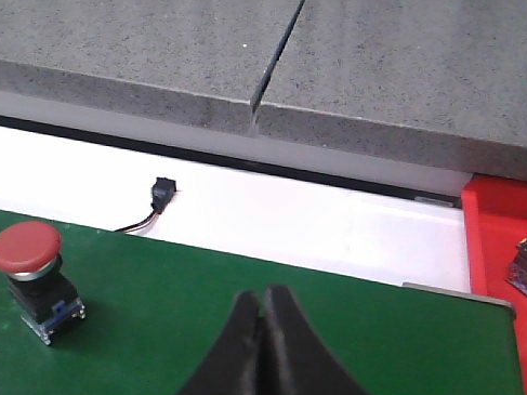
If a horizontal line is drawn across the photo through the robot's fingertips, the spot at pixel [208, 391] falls below it.
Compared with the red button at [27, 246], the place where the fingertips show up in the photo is lower.
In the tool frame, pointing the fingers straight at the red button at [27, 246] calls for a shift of 133 mm left and 65 mm down.
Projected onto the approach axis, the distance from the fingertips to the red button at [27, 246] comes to 169 mm.
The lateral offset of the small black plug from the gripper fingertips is 99 mm left.
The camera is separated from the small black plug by 532 mm.
